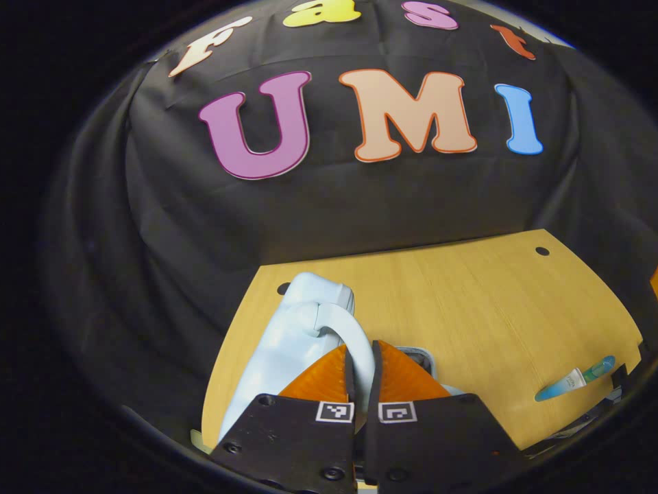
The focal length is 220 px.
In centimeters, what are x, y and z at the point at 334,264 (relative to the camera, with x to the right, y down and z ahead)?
(1.8, 6.3, 69.6)

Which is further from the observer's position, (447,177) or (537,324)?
(447,177)

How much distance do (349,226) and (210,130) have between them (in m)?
0.529

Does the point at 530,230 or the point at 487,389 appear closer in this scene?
the point at 487,389

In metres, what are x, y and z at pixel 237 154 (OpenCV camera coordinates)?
(-0.256, -0.278, 0.507)

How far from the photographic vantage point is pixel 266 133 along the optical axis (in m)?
0.474

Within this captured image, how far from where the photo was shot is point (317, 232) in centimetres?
65.6

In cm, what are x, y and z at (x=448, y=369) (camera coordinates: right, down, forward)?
(21.8, 27.1, 31.4)

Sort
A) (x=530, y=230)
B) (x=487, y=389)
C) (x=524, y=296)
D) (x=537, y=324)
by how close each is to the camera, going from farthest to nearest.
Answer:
(x=530, y=230) > (x=524, y=296) > (x=537, y=324) > (x=487, y=389)

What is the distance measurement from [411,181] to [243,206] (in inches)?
19.11

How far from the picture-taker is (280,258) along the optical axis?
73.9cm

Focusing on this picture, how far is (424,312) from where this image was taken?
0.455 metres

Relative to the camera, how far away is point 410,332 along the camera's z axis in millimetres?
420

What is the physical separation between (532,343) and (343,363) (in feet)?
1.578

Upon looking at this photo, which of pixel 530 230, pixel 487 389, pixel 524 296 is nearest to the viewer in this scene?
pixel 487 389

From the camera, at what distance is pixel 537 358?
236mm

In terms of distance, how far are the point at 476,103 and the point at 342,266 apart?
700 mm

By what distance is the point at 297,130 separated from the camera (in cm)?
46.3

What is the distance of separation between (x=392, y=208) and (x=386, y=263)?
0.191m

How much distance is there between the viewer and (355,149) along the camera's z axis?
49.4 cm

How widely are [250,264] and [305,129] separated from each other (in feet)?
1.769

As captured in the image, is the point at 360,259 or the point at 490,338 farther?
the point at 360,259

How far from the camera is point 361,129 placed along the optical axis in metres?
0.463
